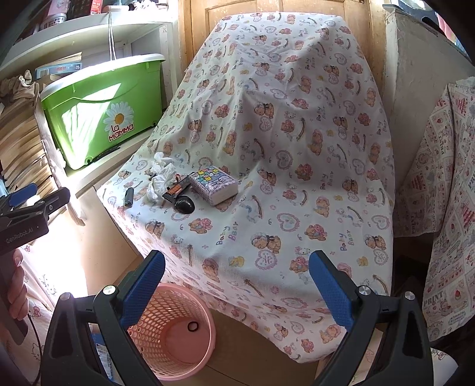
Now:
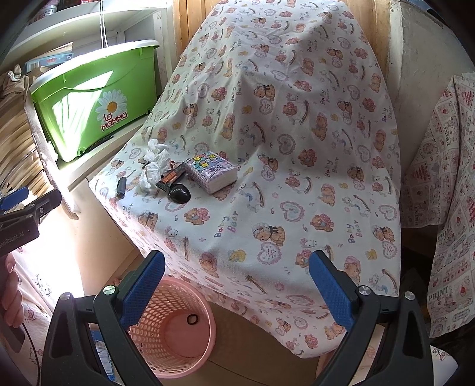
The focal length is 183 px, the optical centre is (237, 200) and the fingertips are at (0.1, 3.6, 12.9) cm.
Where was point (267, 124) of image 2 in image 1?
[267, 140]
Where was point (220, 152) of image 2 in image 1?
[222, 167]
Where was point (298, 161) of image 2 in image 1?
[295, 175]
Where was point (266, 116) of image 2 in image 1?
[266, 133]
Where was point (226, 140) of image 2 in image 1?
[228, 156]
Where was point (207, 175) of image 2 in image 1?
[210, 188]
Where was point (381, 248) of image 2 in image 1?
[372, 255]
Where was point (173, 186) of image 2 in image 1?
[178, 197]
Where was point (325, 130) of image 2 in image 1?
[321, 145]
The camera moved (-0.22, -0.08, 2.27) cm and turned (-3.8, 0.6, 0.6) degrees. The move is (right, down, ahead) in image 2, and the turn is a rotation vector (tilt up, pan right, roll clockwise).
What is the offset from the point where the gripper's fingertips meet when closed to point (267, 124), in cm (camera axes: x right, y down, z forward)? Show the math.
Match in image 1: (267, 140)
Lens distortion: small
With the camera's turn undone = (267, 140) rotated by (3.8, -0.6, -0.6) degrees = (265, 126)
Parallax in x = 265 − 267 = -2 px, too small to triangulate
Depth by eye ≈ 29.6 cm
Right of the camera ≈ 5.4 cm
Down from the camera ≈ -13.2 cm
From the fingertips = (right, down, depth) − fingertips = (5.4, -13.2, 29.6) − (0.1, 3.6, 12.9) = (5.3, -16.8, 16.7) cm
Between the fingers? no
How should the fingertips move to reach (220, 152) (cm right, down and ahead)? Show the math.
Match in image 1: (222, 167)
Lens distortion: small
With the camera's turn undone = (222, 167) rotated by (3.8, -0.6, -0.6) degrees = (219, 154)
Parallax in y = 154 − 152 = 2 px, too small to triangulate
Depth by eye ≈ 32.5 cm
Right of the camera ≈ -3.1 cm
Down from the camera ≈ -8.7 cm
From the fingertips = (right, down, depth) − fingertips = (-3.1, -8.7, 32.5) − (0.1, 3.6, 12.9) = (-3.2, -12.3, 19.6) cm
Between the fingers? no
